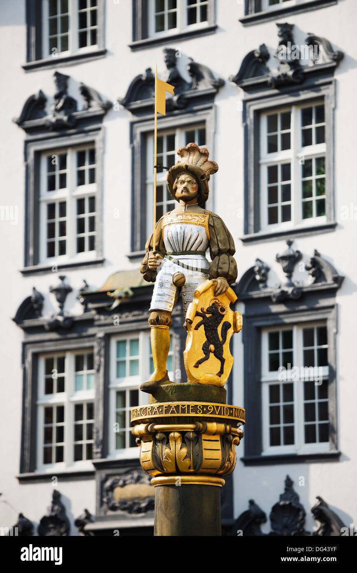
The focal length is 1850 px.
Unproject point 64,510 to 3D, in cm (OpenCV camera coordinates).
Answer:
(-217, 427, 3544)

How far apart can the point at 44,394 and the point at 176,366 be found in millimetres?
4530

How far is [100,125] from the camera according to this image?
37.1 metres

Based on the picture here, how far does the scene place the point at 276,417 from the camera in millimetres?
32491

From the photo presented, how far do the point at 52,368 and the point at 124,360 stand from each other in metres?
2.37

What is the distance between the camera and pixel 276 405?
3254 cm

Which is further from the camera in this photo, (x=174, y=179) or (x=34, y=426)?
(x=34, y=426)

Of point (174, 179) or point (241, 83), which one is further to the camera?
point (241, 83)

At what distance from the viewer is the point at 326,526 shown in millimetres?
30541

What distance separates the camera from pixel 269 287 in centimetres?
3302

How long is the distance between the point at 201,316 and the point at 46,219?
71.8ft

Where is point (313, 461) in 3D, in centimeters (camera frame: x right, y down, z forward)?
(226, 293, 3107)

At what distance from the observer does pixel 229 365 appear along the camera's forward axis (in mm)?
16808

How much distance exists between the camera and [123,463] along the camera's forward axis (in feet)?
112

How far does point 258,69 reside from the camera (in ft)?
112

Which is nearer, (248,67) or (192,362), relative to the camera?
(192,362)

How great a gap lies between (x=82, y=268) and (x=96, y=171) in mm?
1987

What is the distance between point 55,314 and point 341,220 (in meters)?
7.38

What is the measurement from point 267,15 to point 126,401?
7.67 metres

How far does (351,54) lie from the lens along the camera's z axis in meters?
32.3

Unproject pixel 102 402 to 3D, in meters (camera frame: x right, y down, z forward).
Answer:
(-1.44, 2.20, 35.16)
